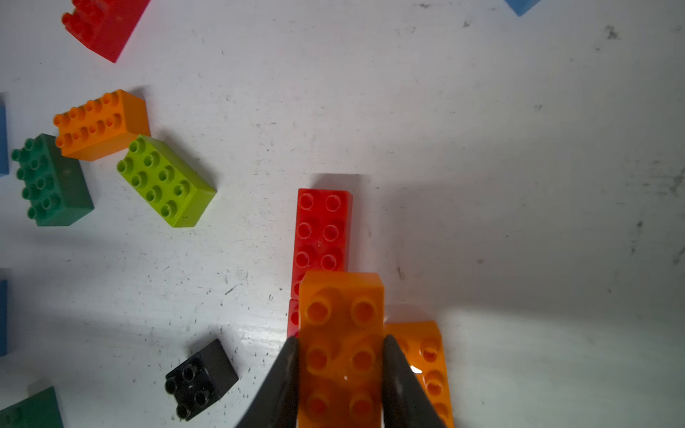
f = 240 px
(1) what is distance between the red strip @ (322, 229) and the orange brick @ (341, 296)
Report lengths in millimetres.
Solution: Around 59 millimetres
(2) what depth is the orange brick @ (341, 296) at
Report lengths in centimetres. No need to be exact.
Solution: Around 9 centimetres
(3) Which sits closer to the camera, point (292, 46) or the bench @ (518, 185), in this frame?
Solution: The bench @ (518, 185)
